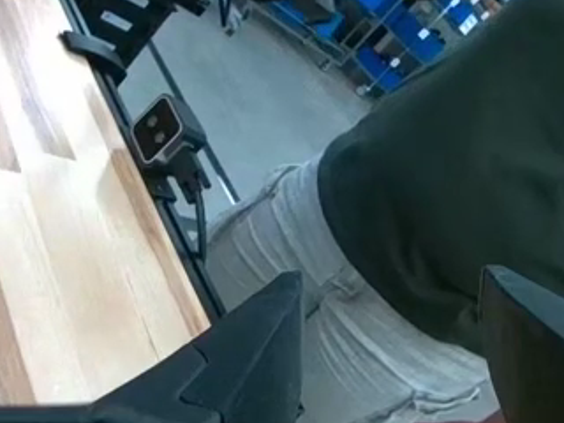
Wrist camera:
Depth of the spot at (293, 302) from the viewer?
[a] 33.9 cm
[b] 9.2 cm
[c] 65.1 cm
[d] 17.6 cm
b
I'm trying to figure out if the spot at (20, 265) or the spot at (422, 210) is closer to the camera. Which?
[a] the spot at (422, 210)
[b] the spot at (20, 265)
b
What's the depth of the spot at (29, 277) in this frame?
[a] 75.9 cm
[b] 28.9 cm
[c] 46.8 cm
b
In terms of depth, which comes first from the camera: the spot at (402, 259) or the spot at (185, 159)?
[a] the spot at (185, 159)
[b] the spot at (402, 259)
a
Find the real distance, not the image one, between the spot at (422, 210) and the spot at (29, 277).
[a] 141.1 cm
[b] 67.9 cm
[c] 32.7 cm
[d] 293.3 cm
c
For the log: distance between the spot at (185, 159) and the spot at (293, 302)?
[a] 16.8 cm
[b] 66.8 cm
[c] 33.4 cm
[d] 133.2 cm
c
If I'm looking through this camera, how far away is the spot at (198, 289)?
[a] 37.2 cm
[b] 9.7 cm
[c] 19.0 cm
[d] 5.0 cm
a
